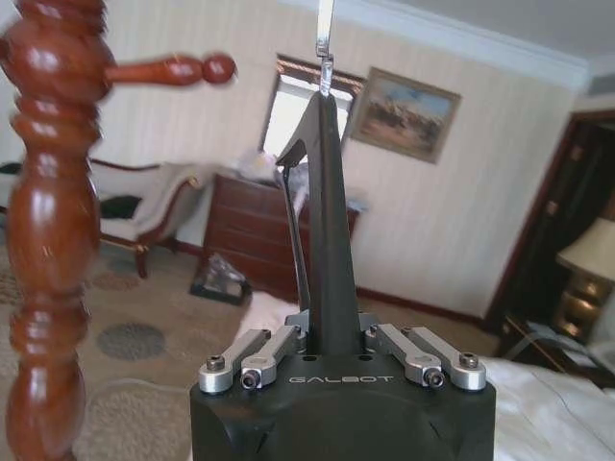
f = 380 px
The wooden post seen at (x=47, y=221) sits 35.8 cm from the camera.
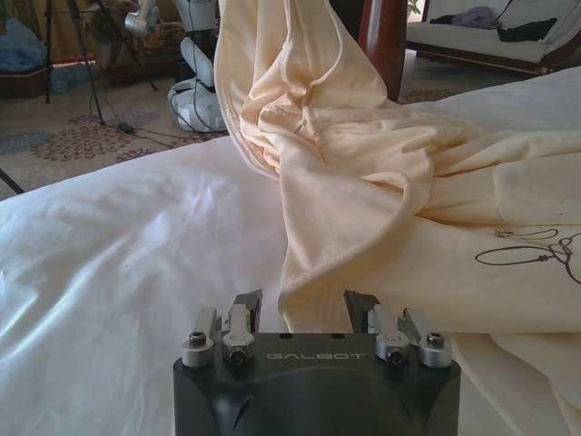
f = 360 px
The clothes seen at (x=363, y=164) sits 37.7 cm from the camera.
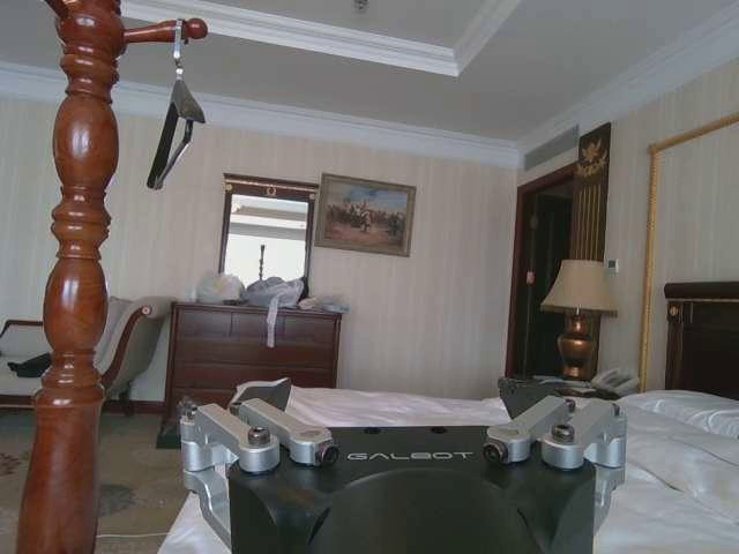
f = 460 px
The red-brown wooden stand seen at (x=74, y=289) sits 63.4 cm from the camera.
